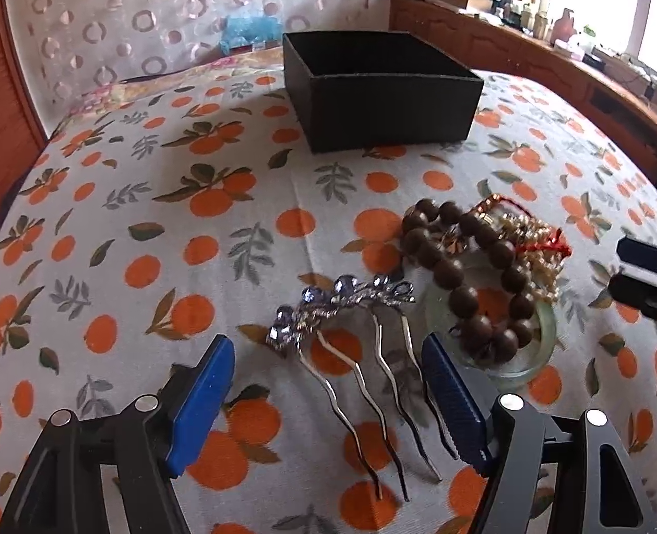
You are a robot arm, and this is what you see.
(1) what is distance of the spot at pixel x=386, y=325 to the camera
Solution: 13.7 centimetres
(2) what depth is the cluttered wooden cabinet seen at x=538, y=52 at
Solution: 92.7 centimetres
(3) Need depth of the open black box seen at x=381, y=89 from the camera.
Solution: 17.6 centimetres
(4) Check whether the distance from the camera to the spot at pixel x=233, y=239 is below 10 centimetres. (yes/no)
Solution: no
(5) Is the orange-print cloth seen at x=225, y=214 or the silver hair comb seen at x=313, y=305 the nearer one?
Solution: the silver hair comb
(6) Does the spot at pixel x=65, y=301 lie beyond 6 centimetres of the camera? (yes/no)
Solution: yes
